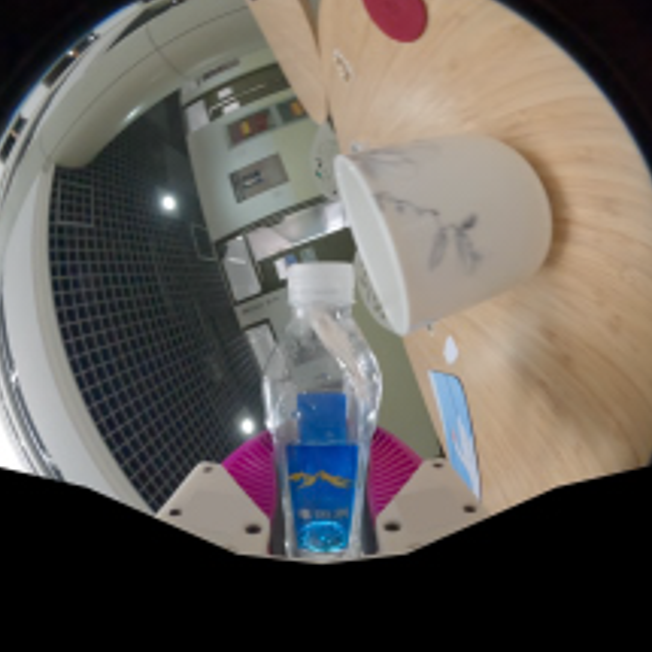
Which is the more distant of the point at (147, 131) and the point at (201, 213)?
The point at (201, 213) is the more distant one.

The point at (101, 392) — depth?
It's 4.0 feet away.

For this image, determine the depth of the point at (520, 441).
The depth is 0.7 feet.

